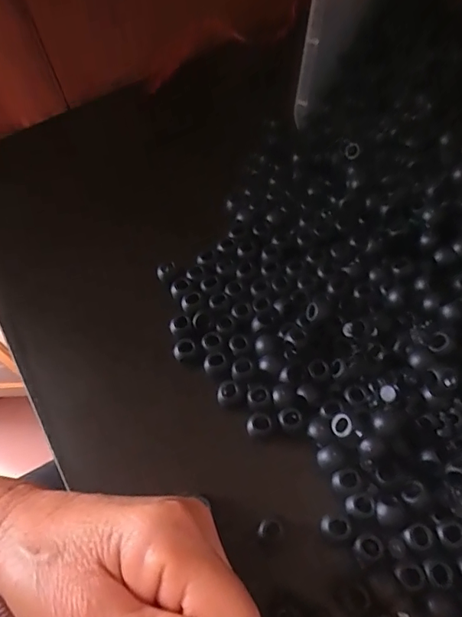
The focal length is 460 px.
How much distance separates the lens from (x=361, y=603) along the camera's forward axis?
0.680ft

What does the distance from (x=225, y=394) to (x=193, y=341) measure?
0.037 metres

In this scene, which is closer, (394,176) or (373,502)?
(373,502)

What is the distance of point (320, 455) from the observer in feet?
0.796

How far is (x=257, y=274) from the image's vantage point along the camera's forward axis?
11.87 inches

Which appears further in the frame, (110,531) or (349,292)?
(349,292)

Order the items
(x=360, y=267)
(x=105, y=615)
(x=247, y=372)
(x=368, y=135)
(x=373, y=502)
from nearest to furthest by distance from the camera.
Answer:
(x=105, y=615) → (x=373, y=502) → (x=247, y=372) → (x=360, y=267) → (x=368, y=135)

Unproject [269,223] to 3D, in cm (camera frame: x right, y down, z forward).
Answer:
(2.7, -5.9, 32.3)

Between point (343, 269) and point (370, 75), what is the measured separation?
16.1 centimetres

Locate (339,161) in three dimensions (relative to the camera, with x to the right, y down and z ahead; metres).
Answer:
(0.079, -0.107, 0.337)

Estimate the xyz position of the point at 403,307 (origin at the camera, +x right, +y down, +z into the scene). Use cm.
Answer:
(10.2, -0.1, 27.5)

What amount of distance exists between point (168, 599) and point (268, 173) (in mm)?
285

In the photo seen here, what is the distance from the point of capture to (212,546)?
174 mm

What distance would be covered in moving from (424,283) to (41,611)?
25.3 cm

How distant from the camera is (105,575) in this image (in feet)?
0.532

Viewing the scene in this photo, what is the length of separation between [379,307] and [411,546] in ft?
0.424

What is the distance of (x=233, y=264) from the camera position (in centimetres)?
30.7

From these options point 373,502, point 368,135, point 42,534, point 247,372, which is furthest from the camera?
point 368,135

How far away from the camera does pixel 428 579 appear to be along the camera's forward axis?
21.1 cm

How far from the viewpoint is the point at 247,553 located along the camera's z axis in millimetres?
229

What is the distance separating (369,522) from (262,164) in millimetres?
259

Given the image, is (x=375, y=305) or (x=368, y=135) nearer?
(x=375, y=305)

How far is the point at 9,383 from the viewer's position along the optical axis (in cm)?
89.5
